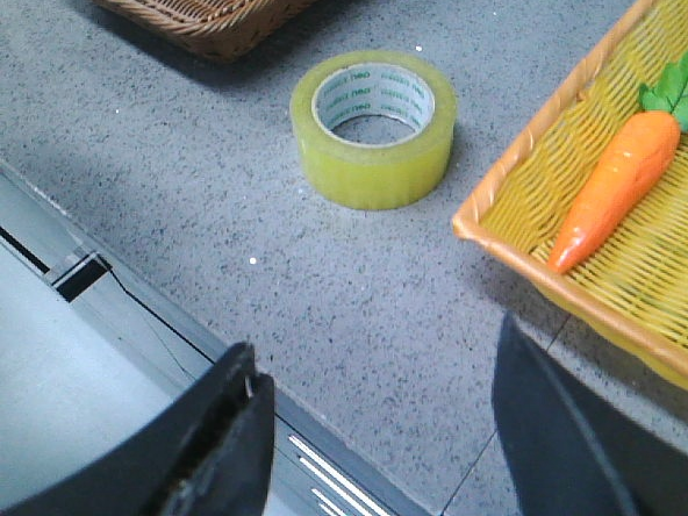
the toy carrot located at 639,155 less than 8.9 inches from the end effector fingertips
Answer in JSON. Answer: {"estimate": false}
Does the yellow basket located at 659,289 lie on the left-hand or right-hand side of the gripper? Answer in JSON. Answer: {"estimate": "right"}
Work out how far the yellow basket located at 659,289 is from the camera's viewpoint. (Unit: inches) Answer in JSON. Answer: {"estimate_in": 13.5}
